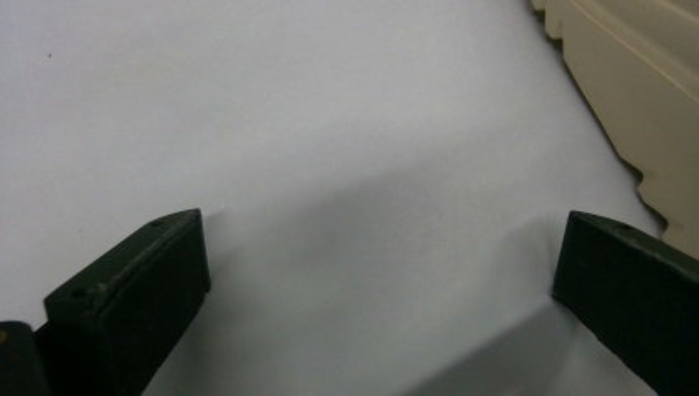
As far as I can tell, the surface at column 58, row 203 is twelve centimetres from the camera.
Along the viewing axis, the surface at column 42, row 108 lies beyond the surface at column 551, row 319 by three centimetres.
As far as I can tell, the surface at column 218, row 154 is twelve centimetres from the camera.
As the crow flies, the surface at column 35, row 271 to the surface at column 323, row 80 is eleven centimetres.
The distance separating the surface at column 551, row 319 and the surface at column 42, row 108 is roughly nineteen centimetres.
